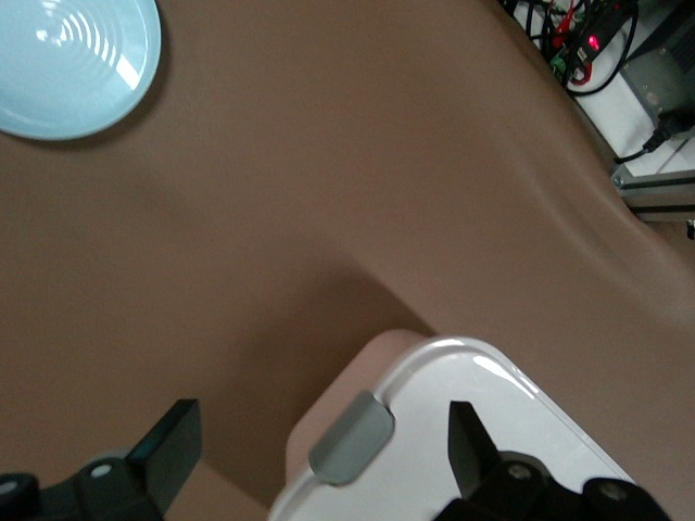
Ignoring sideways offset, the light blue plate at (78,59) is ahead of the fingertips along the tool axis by 217 millimeters.
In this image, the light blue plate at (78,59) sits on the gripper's left.
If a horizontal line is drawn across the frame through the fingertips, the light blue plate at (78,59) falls above it.
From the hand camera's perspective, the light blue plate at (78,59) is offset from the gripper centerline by 222 millimeters up.
